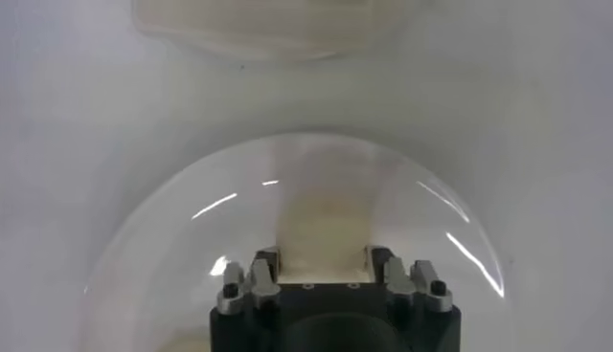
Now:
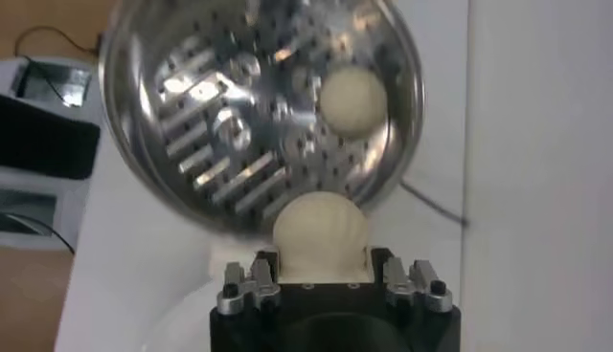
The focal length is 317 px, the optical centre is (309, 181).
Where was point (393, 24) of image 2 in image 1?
out of view
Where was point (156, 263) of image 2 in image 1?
[88, 149]
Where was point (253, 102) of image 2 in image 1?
out of view
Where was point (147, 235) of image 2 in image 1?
[60, 97]
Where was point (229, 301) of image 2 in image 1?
on the gripper
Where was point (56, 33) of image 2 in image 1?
out of view
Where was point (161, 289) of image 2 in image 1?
[107, 197]
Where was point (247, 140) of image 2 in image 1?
out of view
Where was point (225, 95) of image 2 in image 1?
out of view
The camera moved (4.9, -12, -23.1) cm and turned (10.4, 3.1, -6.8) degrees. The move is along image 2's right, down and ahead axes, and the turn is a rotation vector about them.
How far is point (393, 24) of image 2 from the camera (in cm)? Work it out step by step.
In image 1: out of view, so can't triangulate
Depth ≈ 33.1 cm
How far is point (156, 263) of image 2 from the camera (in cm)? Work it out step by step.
In image 1: (88, 149)
Lens distortion: small
With the camera's turn undone = (88, 149) rotated by (-10.4, -3.1, 6.8) degrees = (66, 179)
Parallax in x = 66 − 156 = -90 px
Pixels from centre = 66 − 309 = -243 px
Depth = (focal length × move right − pixels from centre × move ahead) ÷ parallax = (317 × 4.9 − (-243) × (-23.1)) ÷ (-90) = (1553.3 − 5613.3) ÷ (-90) = -4060 ÷ (-90) = 45.1 cm
